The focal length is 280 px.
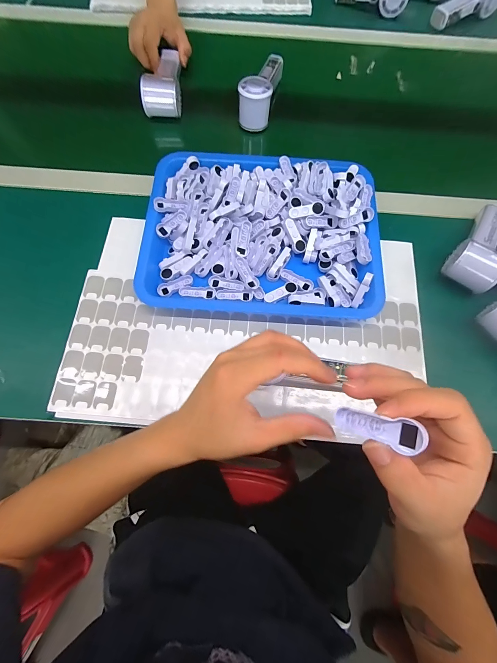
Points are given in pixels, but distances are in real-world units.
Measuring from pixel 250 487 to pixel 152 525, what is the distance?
0.213 metres

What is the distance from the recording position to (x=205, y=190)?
422 mm

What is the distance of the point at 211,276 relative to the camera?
0.402 m

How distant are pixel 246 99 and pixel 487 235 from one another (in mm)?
432

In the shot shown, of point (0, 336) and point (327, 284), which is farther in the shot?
point (0, 336)

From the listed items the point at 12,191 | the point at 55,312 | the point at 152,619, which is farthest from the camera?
the point at 55,312

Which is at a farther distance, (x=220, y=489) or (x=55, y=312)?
(x=55, y=312)

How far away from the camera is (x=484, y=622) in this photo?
9.45 inches

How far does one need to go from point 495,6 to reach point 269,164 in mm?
701

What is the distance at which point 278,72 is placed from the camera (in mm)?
530

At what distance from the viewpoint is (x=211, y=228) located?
0.404 m

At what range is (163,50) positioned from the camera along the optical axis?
1.746ft

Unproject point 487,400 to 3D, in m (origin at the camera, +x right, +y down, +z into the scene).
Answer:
(0.317, 0.091, 0.374)

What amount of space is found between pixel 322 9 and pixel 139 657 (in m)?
1.163

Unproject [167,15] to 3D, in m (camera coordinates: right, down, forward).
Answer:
(-0.153, -0.594, 0.532)

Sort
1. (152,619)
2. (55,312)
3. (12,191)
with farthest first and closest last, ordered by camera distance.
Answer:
(55,312)
(12,191)
(152,619)

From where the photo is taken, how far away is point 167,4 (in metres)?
0.540

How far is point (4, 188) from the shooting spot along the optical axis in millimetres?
454

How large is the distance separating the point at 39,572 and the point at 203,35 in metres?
1.276

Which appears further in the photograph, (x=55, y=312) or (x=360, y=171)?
(x=55, y=312)

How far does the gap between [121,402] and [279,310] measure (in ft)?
0.780

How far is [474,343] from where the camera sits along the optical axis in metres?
0.400

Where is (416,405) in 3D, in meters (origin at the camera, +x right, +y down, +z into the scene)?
(0.097, 0.043, 0.163)
